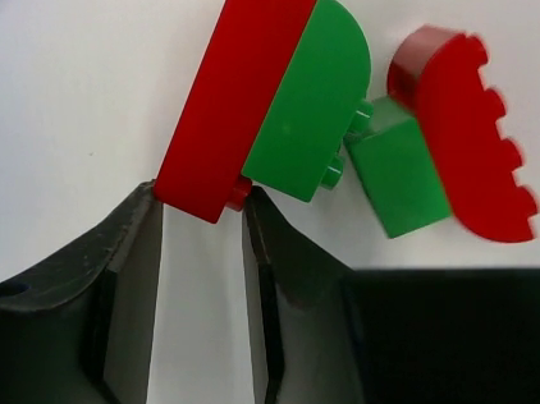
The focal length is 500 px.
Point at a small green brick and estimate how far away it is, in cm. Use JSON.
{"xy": [398, 166], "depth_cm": 13.7}
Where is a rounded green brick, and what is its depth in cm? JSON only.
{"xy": [310, 102], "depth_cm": 12.1}
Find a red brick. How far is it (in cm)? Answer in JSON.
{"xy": [239, 91], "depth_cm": 12.3}
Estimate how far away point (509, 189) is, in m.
0.138
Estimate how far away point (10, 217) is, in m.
0.187
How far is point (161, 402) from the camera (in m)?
0.205
